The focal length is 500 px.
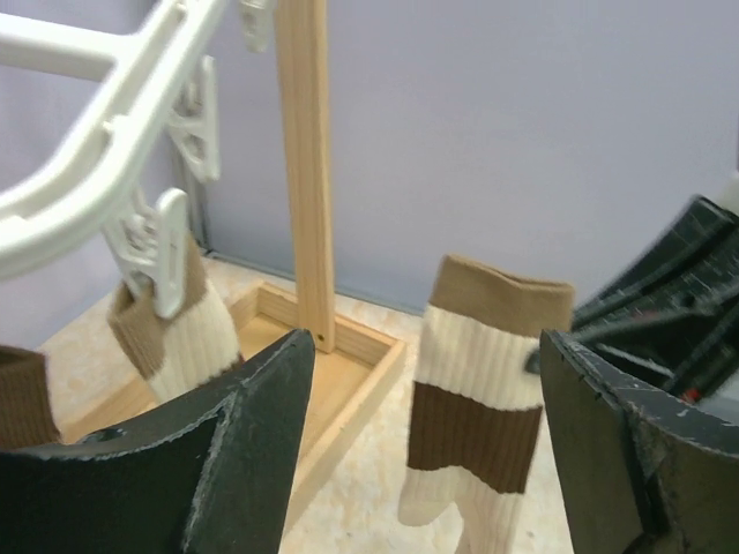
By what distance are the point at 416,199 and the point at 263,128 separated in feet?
0.816

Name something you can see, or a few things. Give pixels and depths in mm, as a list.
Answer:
- held sock (482, 392): 247 mm

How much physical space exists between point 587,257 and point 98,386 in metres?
0.644

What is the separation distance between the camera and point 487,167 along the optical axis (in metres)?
0.666

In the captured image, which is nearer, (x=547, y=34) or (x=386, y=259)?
(x=547, y=34)

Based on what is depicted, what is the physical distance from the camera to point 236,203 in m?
0.851

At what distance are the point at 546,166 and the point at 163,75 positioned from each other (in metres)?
0.558

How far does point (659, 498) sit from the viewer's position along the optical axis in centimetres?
6.8

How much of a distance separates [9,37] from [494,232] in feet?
2.012

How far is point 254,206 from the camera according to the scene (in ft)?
2.753

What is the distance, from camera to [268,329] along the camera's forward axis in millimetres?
694

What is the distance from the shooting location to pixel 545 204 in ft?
2.174

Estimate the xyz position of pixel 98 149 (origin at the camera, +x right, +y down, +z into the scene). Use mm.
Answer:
(-79, -38, 156)

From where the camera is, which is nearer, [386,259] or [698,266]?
[698,266]

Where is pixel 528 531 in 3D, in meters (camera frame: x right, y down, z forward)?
(0.162, 0.259, 0.490)

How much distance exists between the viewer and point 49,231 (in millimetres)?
136

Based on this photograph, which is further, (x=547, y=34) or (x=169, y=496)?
(x=547, y=34)

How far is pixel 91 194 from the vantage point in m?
0.143
